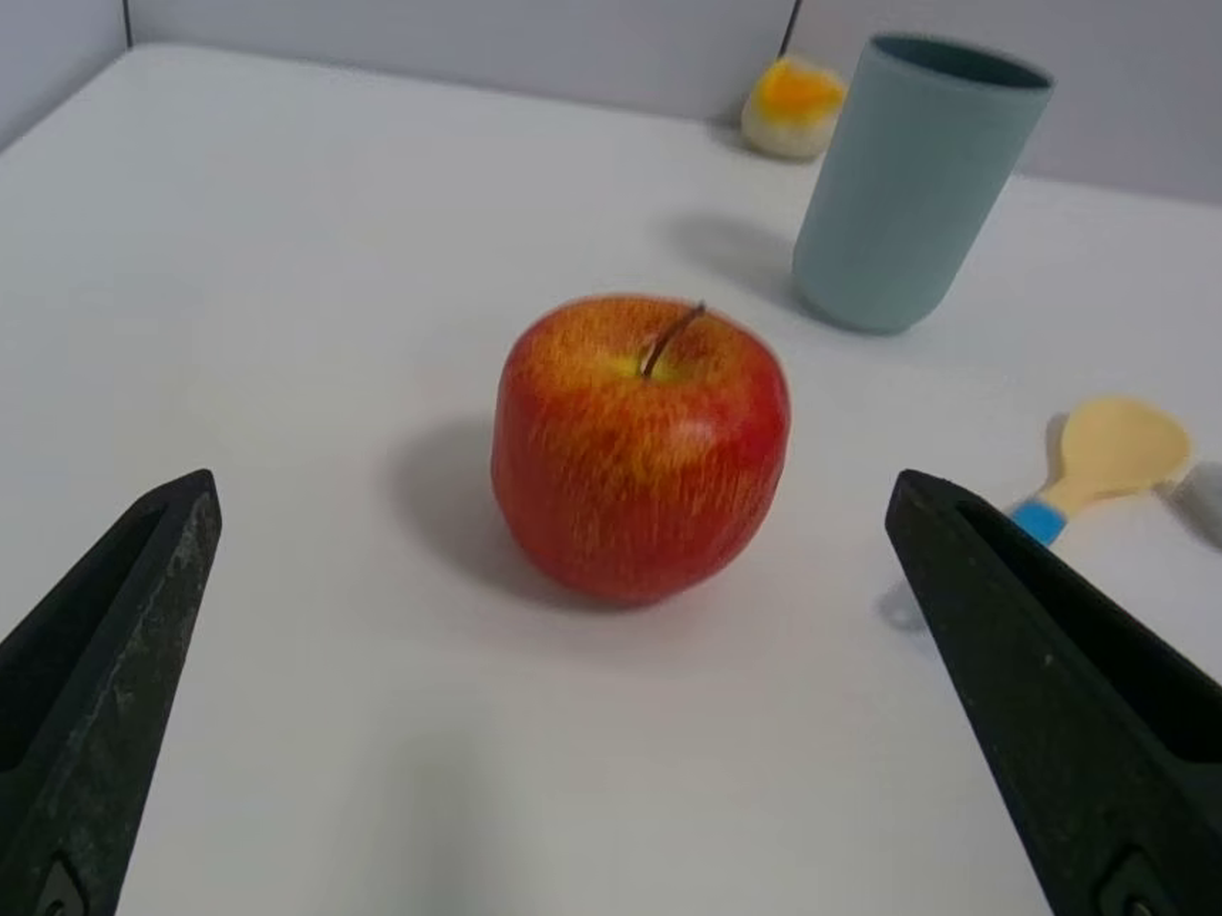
Q1. If the arm was aimed at the cup but stopped at the apple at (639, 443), on which side of its target did it miss, right or left?
A1. left

Q2. Held up as a printed transparency and seen from its printed side, which side of the apple would the cup be on, right or left?
A2. right

Q3. If y increases upward from the bottom of the image, is the y of the apple minus the y of the cup negative or positive?
A3. negative

Q4. Which of the apple or the cup could a straight wire from the camera reach only using the longer length?
A4. the cup

